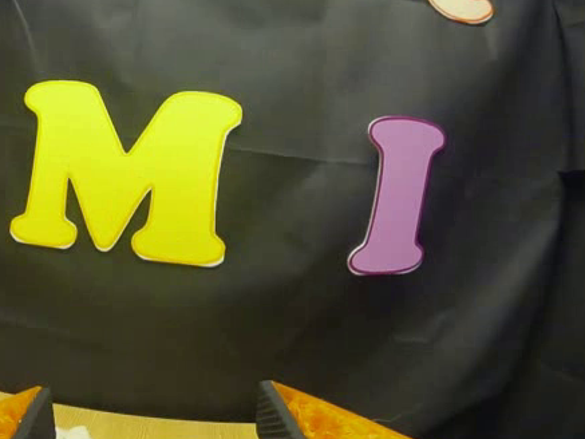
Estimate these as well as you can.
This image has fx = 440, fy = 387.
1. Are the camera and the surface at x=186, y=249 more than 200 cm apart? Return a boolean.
false
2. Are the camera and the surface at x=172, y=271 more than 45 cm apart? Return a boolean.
true
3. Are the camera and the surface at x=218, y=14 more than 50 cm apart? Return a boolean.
true
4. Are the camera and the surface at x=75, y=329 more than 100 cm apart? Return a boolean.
false
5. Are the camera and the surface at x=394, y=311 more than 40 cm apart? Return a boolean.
true
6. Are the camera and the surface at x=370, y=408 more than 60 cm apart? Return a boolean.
true
